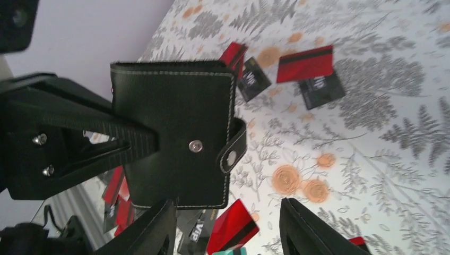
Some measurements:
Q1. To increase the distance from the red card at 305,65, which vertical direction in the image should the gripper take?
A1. down

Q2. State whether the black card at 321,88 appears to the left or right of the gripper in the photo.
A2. right

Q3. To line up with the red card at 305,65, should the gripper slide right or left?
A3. right

